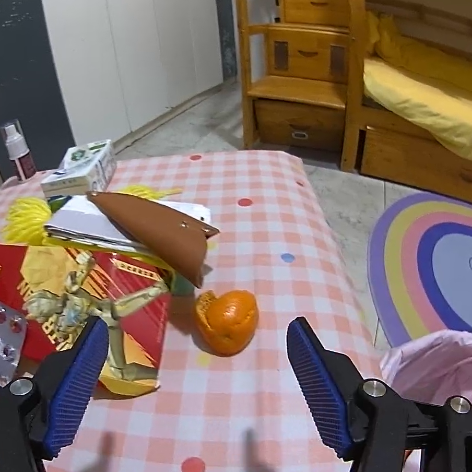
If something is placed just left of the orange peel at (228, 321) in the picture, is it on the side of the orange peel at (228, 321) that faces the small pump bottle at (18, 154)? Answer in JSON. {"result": "yes"}
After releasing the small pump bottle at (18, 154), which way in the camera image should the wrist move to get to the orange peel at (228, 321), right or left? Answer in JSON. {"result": "right"}
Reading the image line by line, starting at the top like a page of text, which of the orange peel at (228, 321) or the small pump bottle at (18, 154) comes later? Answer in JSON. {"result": "the orange peel"}
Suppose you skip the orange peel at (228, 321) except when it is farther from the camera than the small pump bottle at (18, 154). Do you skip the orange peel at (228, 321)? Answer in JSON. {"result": "yes"}
